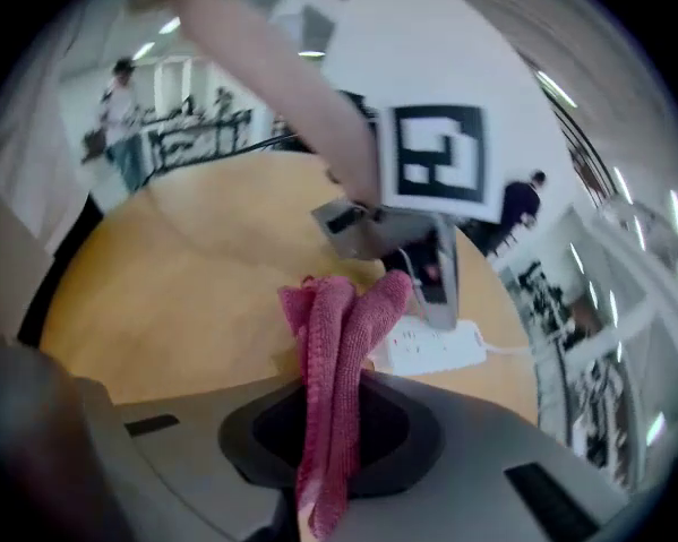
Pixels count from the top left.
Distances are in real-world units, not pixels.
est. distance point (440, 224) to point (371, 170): 60 mm
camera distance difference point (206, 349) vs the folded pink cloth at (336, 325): 22 mm
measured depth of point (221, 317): 131 mm
